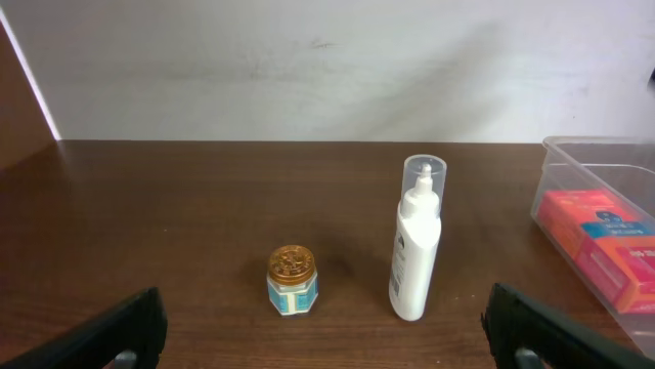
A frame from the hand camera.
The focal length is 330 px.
Q1. Depth to the spot at (352,131), please. (in millimeters) Leave out the unit.
A1. 624

Q2. Where along the depth axis is the spot at (333,344), counting from the camera (millimeters)? Leave out the unit.
A2. 268

Q3. Distance of the spot at (301,107) from the lens (millimeters)? Leave out the unit.
A3. 605

Q4. Which sits closer to the camera, the spot at (25,311) or the spot at (148,57), in this frame?
A4. spot at (25,311)

